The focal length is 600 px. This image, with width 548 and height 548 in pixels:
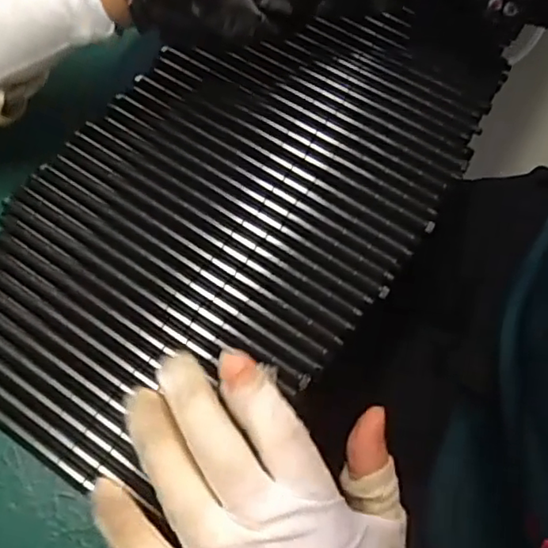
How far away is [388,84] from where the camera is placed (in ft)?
1.075

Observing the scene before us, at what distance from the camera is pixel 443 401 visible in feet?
1.439

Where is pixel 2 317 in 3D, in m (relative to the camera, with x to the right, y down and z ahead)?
(-0.129, 0.018, 0.282)

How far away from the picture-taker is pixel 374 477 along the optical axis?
0.881ft

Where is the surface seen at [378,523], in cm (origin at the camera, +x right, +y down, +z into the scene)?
(4.1, 9.7, 26.4)

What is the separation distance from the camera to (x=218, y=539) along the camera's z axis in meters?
0.235

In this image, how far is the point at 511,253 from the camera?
0.516 metres

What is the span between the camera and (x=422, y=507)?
443 millimetres

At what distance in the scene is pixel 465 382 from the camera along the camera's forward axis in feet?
1.426

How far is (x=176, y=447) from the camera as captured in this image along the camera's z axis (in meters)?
0.245

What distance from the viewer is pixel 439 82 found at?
1.077 feet

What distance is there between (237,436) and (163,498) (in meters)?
0.036

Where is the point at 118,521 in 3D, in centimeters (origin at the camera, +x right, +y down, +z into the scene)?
(-6.2, 9.3, 24.7)

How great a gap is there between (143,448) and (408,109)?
0.712 feet
